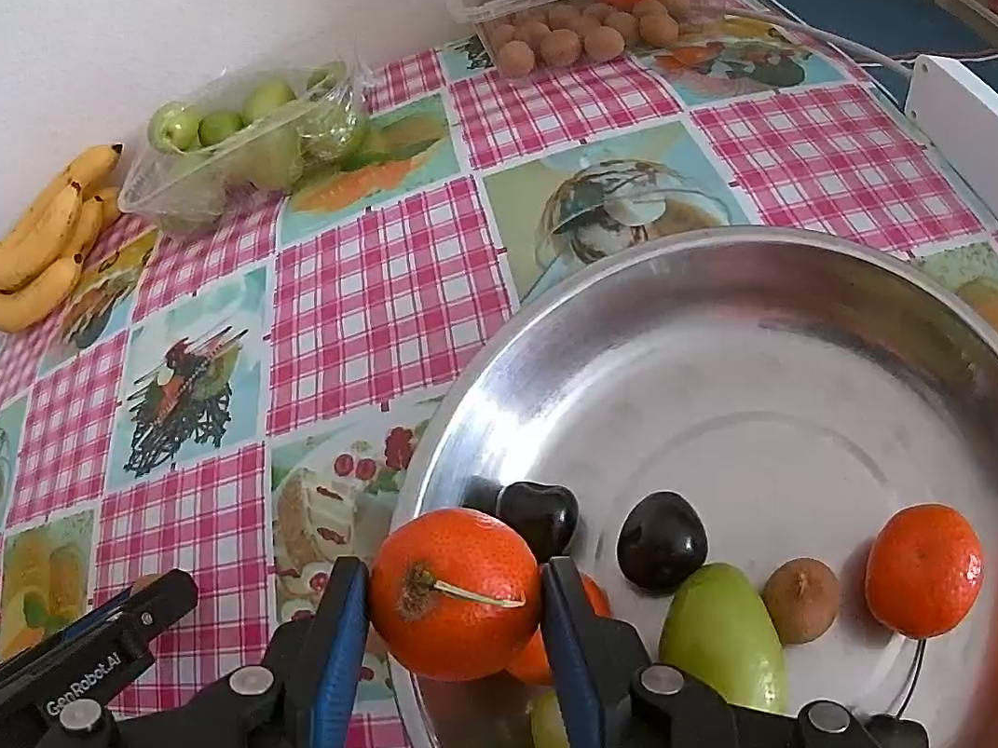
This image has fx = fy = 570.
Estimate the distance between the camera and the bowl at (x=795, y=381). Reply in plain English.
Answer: In this image, the depth of the bowl at (x=795, y=381) is roughly 7.1 inches.
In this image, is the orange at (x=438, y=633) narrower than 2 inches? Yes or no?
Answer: yes
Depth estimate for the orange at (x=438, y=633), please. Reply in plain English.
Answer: The orange at (x=438, y=633) lies at roughly 4.1 inches from the camera.
